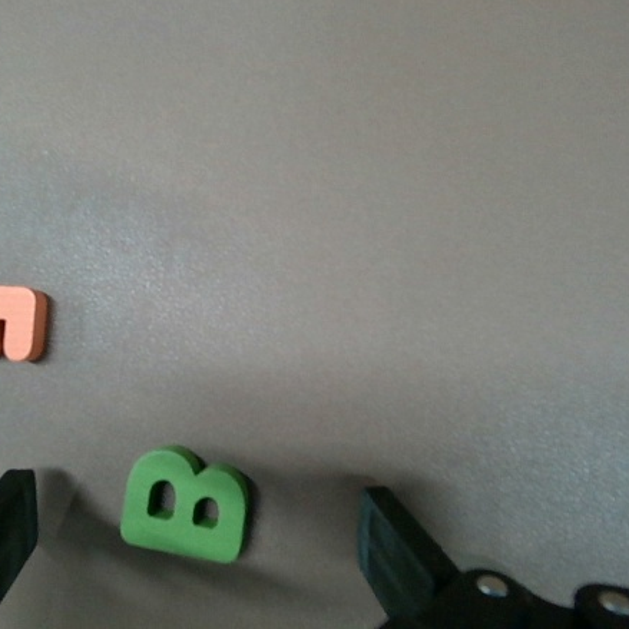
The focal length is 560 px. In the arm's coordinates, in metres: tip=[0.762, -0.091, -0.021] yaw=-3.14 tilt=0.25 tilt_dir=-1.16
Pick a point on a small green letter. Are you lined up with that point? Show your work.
Small green letter: pixel (181, 529)
Spot straight below the gripper: (200, 501)
Error right in the picture ~ -0.001 m
Error up in the picture ~ -0.001 m
Picture right, in the arm's axes = (cos(yaw), sin(yaw)) = (cos(-3.14), sin(-3.14)) = (-1.000, -0.002)
Picture up, in the arm's axes = (-sin(yaw), cos(yaw)) = (0.002, -1.000)
Move = error right * picture right + error up * picture up = -0.001 * (-1.000, -0.002) + (-0.001) * (0.002, -1.000) = (0.001, 0.001) m
New position = tip + move = (0.762, -0.091) + (0.001, 0.001) = (0.763, -0.090) m
Distance to move = sqrt(0.001**2 + 0.001**2) = 0.001 m
Lined up (within 0.02 m)? 0.001 < 0.02, so yes
